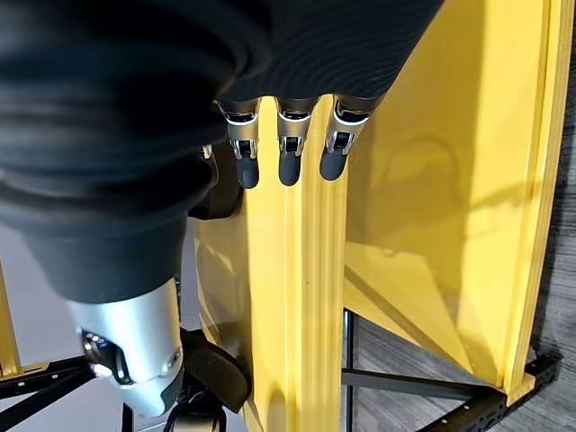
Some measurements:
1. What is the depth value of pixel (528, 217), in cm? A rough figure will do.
37 cm
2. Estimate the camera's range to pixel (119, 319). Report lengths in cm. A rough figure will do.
7 cm
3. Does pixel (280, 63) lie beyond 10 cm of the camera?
no
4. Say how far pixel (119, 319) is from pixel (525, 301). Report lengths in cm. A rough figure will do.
51 cm
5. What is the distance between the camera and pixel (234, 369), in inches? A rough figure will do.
14 in
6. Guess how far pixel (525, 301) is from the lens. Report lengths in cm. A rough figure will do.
39 cm
